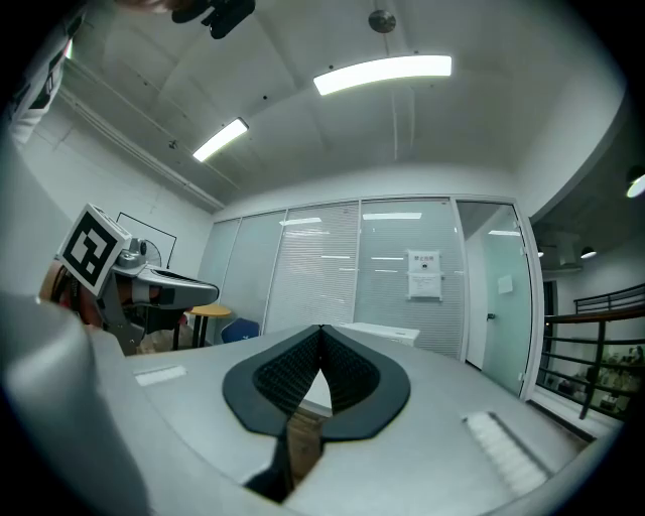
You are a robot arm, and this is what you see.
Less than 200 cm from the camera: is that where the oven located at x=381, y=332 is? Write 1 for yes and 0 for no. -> 1
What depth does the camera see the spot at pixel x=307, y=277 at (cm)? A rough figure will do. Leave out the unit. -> 174
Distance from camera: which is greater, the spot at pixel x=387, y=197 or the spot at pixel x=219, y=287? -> spot at pixel x=219, y=287
